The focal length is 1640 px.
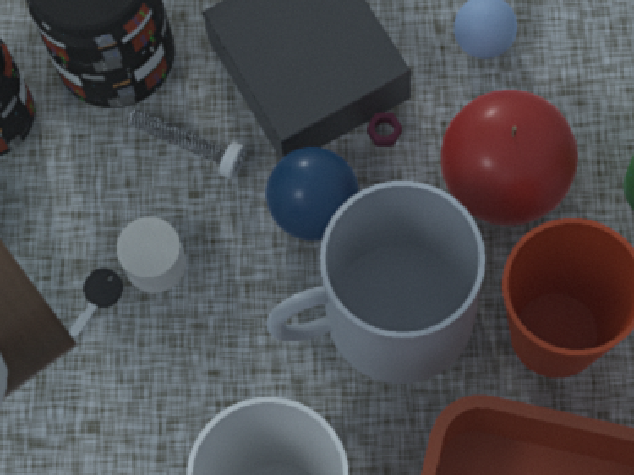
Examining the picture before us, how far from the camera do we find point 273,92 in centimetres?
100.6

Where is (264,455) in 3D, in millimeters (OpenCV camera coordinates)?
(-31, 128, 959)

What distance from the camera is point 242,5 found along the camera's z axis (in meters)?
1.025

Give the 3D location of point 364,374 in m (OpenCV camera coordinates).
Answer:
(0.029, 0.083, 0.995)

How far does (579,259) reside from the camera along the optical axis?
95.2 centimetres

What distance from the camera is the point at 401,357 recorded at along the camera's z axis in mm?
929

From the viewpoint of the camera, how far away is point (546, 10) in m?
1.064

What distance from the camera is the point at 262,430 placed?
917mm

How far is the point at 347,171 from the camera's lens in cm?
98.7

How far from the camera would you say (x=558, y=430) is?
0.924 meters

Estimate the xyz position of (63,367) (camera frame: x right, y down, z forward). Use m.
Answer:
(-0.156, 0.080, 1.004)

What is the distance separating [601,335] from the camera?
982 millimetres
